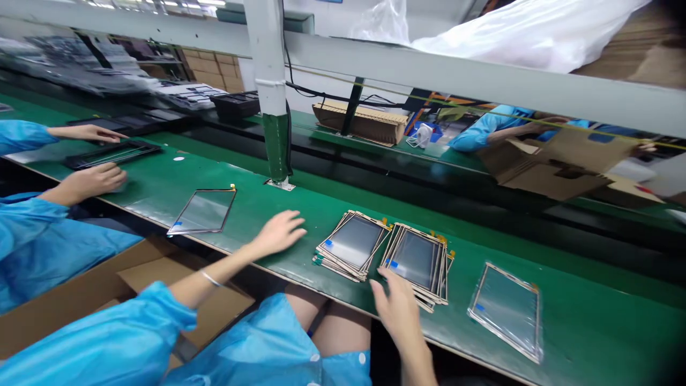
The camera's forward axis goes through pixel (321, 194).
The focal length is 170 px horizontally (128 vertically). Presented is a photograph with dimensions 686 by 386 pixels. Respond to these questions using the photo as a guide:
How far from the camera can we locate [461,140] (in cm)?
109.2

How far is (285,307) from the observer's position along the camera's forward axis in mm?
417

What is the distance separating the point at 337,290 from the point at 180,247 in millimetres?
783

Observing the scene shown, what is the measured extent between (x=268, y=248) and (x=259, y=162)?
0.561m

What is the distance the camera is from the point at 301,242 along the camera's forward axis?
0.452 meters

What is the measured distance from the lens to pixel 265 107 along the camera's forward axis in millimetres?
361

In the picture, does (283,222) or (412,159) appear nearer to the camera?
(283,222)

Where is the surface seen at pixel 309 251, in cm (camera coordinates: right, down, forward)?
(-3.0, 19.1, 43.1)

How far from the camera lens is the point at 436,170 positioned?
101.0cm

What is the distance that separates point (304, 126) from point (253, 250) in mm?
1125

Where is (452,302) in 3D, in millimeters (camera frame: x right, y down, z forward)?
(293, 320, 379)

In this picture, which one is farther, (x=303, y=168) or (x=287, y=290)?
(x=303, y=168)

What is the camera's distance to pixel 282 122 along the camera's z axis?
39.8cm

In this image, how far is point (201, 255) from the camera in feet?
2.704

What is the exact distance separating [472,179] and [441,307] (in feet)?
3.000

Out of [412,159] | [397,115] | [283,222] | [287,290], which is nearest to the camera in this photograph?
[283,222]

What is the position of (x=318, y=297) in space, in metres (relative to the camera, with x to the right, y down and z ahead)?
(-0.006, 0.354, 0.440)

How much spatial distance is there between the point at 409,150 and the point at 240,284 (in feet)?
4.569

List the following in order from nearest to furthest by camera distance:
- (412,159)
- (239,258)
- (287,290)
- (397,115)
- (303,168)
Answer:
(239,258), (287,290), (397,115), (412,159), (303,168)

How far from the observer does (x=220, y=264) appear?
31.3 cm

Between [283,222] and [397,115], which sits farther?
[397,115]

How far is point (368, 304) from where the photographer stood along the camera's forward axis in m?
0.353

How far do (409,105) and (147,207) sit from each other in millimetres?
721
